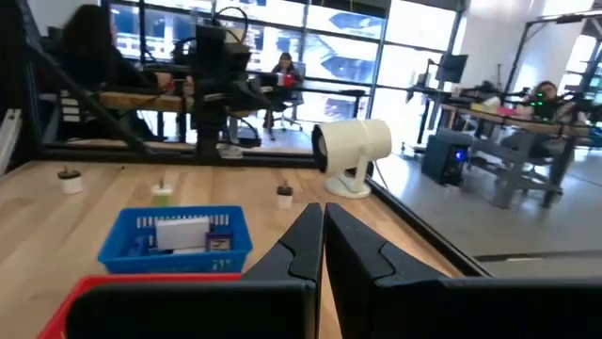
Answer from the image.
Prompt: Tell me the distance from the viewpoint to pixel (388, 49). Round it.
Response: 426 centimeters

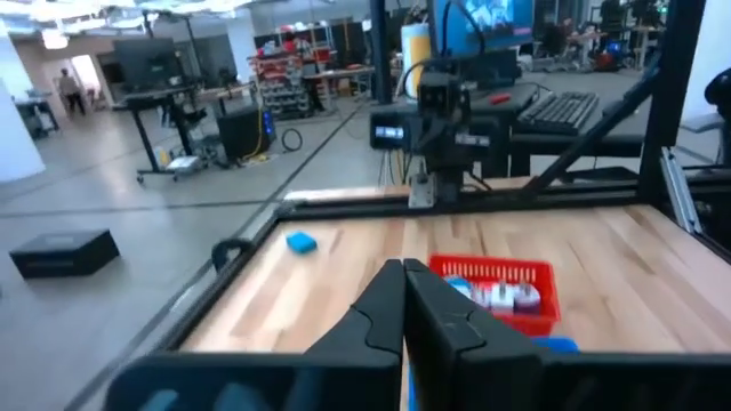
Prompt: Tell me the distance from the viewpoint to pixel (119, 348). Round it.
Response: 169 centimeters

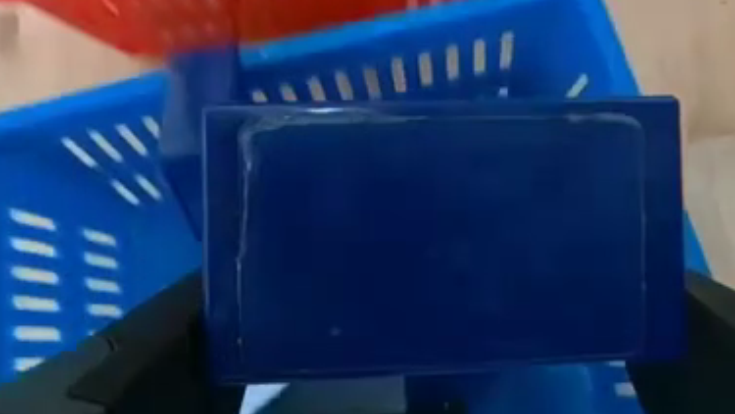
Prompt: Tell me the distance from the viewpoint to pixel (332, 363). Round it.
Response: 8 centimeters

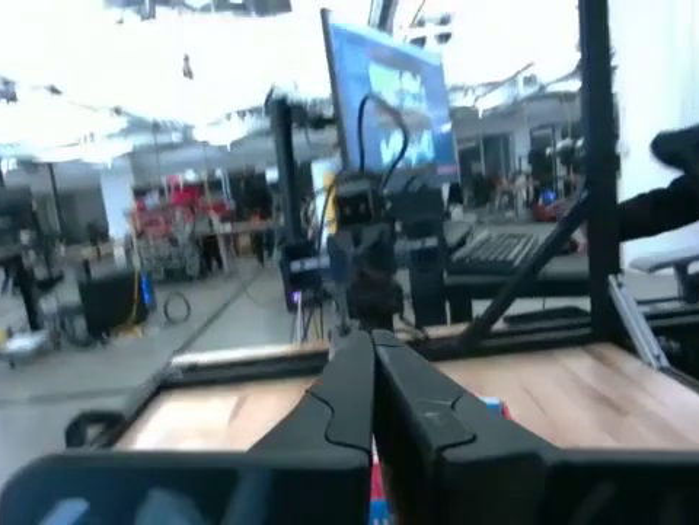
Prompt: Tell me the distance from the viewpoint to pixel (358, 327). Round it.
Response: 76 centimeters

